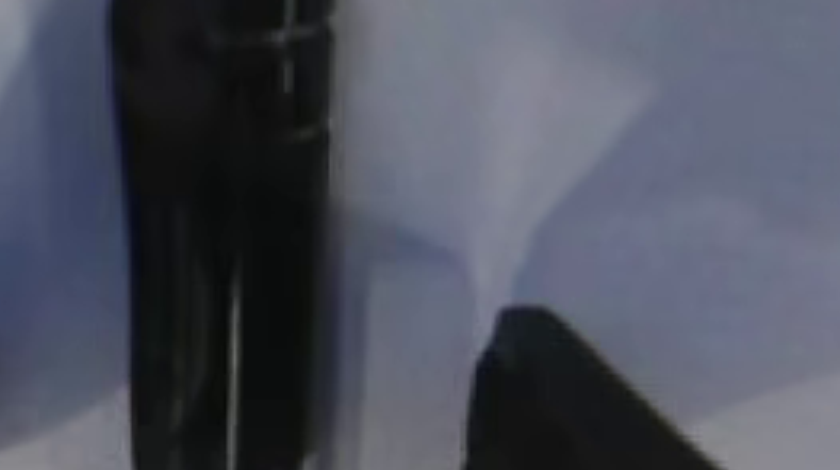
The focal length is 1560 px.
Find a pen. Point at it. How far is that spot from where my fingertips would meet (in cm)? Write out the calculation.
Where the fingertips would meet: at (180, 360), depth ≈ 12.1 cm
Pen: at (237, 289), depth ≈ 11.1 cm
Ahead = object depth - fingertip depth = 11.1 - 12.1 = -1.0 cm
Right of the fingertips ≈ 0.4 cm
Down from the fingertips ≈ -0.7 cm
Straight-line distance = sqrt(ahead^2 + right^2 + down^2) = sqrt((-1.0)^2 + 0.4^2 + (-0.7)^2) = 1.3 cm
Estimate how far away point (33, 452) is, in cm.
12.7
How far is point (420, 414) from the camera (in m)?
0.124
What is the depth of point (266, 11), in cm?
10.5
